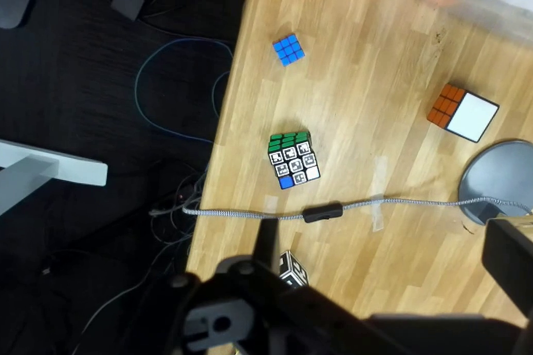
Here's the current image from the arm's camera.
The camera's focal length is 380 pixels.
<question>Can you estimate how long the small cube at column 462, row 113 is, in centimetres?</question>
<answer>7.6</answer>
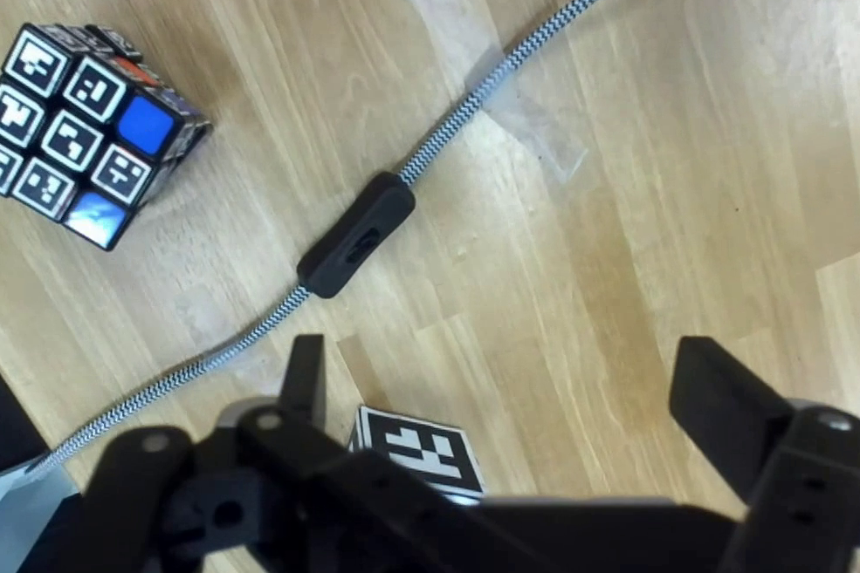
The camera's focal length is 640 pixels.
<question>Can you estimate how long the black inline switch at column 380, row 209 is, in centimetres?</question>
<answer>5.7</answer>
